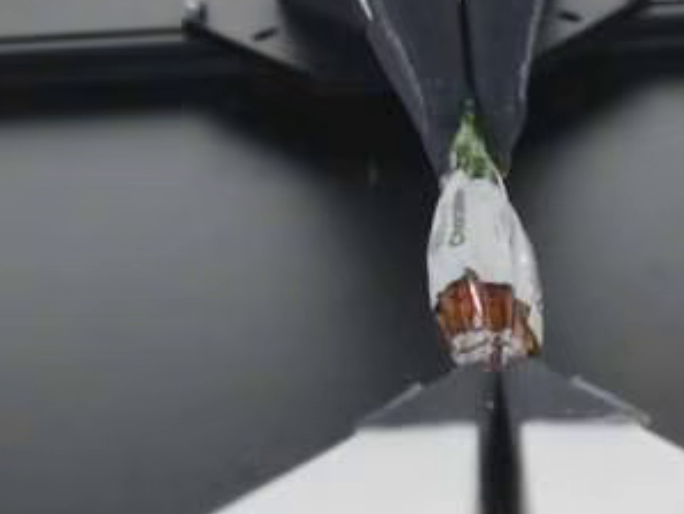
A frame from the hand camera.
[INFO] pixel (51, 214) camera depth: 56.2 centimeters
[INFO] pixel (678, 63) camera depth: 60.3 centimeters
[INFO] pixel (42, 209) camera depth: 56.6 centimeters
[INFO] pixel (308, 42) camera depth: 60.9 centimeters
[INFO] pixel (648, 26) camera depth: 61.3 centimeters
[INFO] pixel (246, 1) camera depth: 63.7 centimeters
